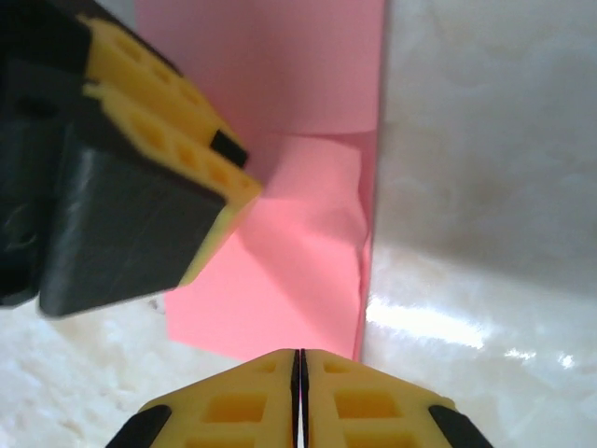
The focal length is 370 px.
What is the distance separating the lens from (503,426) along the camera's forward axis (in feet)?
0.41

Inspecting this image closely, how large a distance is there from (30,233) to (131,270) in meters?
0.02

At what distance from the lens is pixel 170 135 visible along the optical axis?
93 millimetres

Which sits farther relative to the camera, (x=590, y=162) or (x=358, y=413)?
(x=590, y=162)

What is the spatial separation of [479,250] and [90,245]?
0.11m

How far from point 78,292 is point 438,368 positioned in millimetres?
117

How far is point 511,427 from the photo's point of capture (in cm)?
12.4

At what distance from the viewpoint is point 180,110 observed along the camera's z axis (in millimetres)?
116

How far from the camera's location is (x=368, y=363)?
0.460 ft

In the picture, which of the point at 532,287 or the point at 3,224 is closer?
the point at 3,224

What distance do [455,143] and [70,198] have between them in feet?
0.33

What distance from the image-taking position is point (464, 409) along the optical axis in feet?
0.42

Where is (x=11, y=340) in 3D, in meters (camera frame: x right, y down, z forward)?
(-0.193, 0.075, 0.244)

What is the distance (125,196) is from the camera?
7.6 centimetres

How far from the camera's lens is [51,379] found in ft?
0.78

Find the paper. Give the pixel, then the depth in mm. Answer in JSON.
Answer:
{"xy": [281, 271], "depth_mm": 145}

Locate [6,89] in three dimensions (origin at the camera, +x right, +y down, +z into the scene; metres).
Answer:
(-0.051, -0.024, 0.064)

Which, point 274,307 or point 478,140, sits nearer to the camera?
point 478,140
